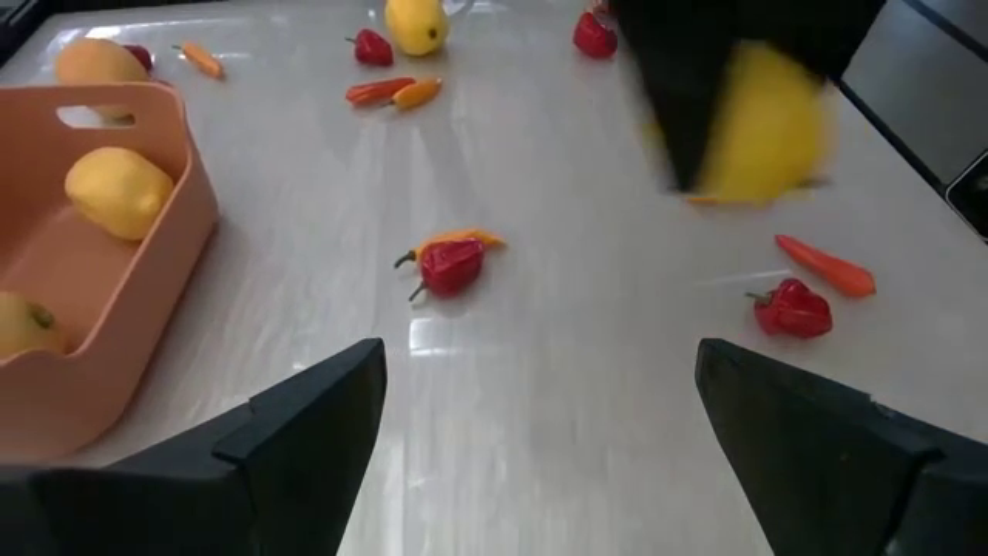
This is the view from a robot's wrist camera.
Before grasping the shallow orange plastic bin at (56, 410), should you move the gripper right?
No

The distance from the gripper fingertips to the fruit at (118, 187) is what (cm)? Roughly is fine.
Around 29 centimetres, I'd say.

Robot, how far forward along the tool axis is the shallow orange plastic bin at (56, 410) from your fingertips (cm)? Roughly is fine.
Still 8 centimetres.

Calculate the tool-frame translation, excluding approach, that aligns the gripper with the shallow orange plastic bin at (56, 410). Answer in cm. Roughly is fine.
In the end effector's frame, pointing the fingers straight at the shallow orange plastic bin at (56, 410) calls for a shift of 19 centimetres left and 7 centimetres down.

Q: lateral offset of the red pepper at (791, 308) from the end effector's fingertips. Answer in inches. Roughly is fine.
Roughly 5 inches right for the red pepper at (791, 308).

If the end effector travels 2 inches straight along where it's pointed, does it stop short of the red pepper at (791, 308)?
Yes

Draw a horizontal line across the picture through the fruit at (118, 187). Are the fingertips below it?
Yes.

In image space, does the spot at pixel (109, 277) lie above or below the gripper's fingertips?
The spot at pixel (109, 277) appears above the gripper's fingertips in the frame.

